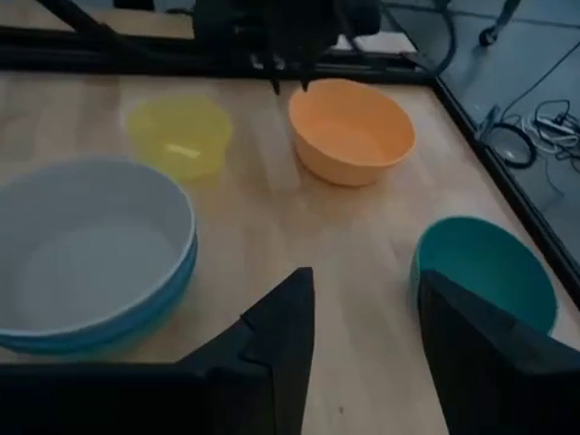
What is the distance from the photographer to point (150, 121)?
523 mm

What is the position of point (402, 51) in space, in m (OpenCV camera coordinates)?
(0.222, -0.326, 0.751)

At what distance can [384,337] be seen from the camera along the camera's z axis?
39.2 centimetres

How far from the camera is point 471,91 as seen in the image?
225.8 cm

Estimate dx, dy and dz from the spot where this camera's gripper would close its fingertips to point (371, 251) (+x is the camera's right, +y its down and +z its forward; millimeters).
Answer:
(77, 22, 350)

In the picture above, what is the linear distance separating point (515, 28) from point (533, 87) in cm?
87.9

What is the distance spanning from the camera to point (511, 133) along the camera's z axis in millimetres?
2032

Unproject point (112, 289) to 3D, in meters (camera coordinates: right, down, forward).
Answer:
(-0.158, 0.065, 0.366)

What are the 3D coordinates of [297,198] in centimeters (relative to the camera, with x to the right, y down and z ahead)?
(1.1, -2.3, 49.1)

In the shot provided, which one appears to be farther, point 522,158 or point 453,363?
point 522,158

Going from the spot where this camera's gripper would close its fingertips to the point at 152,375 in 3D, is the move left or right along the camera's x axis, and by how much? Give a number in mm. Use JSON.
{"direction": "left", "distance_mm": 33}

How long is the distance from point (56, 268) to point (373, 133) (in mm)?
426

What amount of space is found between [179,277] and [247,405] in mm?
290

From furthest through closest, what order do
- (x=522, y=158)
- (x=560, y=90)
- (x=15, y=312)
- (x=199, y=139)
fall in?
1. (x=560, y=90)
2. (x=522, y=158)
3. (x=199, y=139)
4. (x=15, y=312)

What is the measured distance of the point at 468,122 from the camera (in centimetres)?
63.4

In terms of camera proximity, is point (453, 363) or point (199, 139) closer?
point (453, 363)

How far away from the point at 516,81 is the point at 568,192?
983 mm

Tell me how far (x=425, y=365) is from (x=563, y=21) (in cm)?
415.5

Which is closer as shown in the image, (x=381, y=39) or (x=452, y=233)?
(x=452, y=233)

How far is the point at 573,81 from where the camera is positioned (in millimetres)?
2568

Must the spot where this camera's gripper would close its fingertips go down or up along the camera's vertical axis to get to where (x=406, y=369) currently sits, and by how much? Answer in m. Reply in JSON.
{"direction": "down", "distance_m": 0.130}

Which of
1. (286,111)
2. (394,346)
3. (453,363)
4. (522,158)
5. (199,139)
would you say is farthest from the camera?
(522,158)

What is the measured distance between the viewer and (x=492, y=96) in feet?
7.425

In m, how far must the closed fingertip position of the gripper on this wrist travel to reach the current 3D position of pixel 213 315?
0.299

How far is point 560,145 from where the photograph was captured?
2053 mm

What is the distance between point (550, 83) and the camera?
8.141 feet

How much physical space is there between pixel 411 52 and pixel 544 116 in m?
1.940
